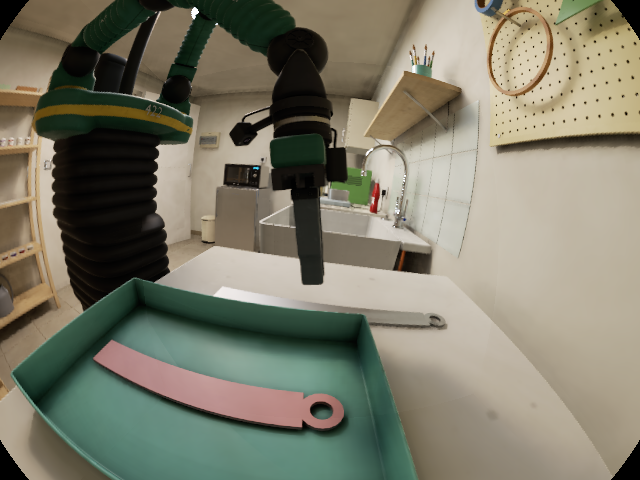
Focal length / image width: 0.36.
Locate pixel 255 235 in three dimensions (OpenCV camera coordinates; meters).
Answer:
(-0.789, -0.055, 2.708)

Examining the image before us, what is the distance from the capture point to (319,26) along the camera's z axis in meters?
1.207

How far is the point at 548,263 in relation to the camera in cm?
23.3

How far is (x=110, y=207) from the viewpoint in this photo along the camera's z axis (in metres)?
0.414

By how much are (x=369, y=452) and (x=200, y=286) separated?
0.301m

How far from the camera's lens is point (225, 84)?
2422 millimetres

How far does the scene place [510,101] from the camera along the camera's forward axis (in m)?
0.291

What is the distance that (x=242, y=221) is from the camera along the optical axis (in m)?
2.609

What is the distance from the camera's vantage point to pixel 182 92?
0.548 meters

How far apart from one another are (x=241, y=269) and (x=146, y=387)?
0.916 ft

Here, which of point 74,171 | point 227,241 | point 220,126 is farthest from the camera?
point 220,126

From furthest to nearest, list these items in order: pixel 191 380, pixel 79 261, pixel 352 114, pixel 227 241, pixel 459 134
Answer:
pixel 227 241
pixel 352 114
pixel 459 134
pixel 79 261
pixel 191 380

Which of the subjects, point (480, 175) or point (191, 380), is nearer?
point (191, 380)

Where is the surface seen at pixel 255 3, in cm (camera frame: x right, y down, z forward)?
(-7.3, -26.9, 15.0)

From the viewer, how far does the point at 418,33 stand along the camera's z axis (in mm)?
803

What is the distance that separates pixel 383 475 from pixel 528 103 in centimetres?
55.9

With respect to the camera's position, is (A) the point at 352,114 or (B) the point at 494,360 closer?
(B) the point at 494,360

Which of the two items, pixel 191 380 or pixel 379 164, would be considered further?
pixel 379 164

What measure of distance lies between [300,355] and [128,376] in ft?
0.541

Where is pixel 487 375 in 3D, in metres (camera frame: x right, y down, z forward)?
(0.186, 0.150, 0.172)

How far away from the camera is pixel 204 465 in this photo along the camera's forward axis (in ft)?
0.254

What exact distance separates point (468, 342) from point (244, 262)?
0.399 m

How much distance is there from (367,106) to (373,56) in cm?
57.7
